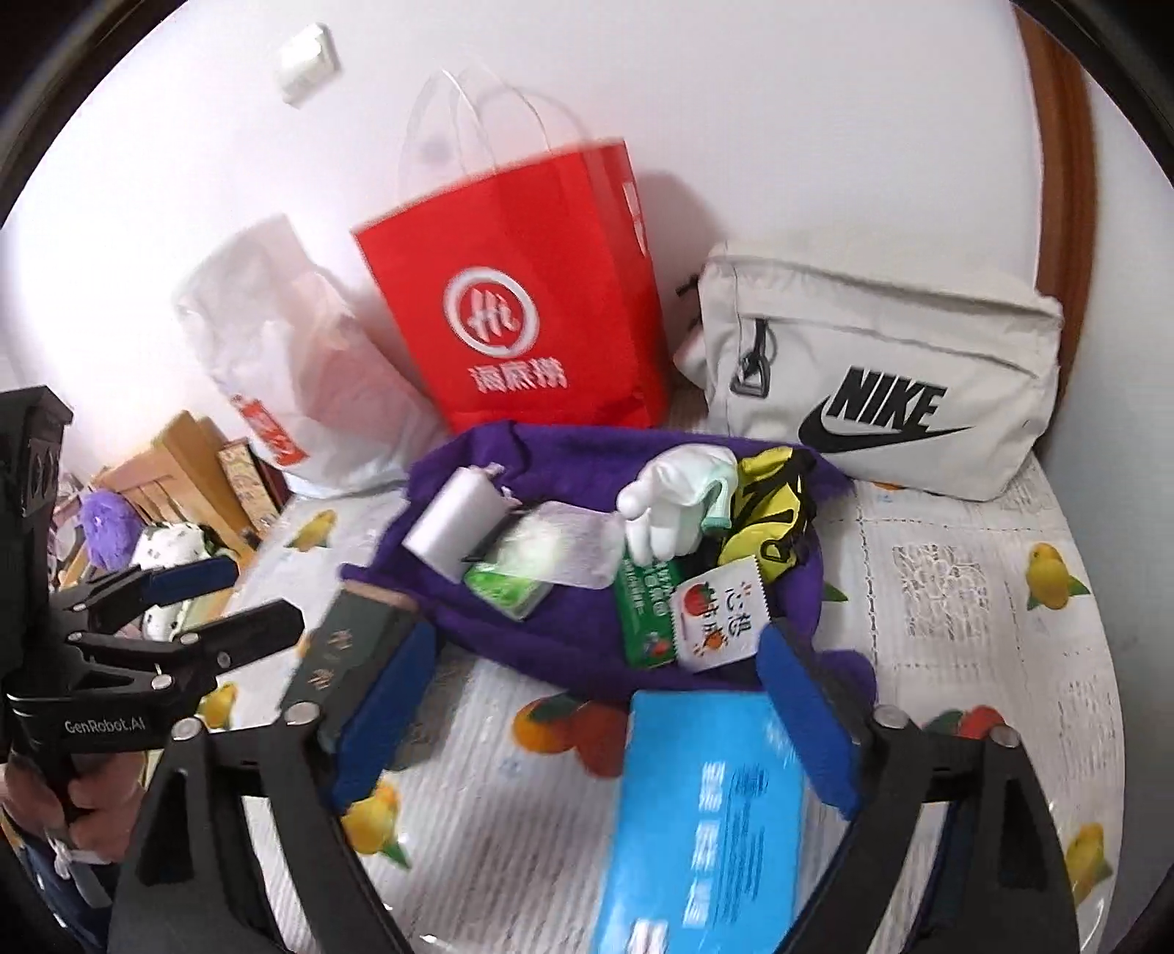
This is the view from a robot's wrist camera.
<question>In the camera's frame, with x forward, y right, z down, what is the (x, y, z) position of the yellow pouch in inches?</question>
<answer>(11.2, 4.6, 0.3)</answer>
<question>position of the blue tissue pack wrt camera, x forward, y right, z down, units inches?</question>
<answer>(5.5, 1.8, 6.2)</answer>
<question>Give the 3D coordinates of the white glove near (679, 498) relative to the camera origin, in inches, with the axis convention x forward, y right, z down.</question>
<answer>(11.9, 2.2, 0.0)</answer>
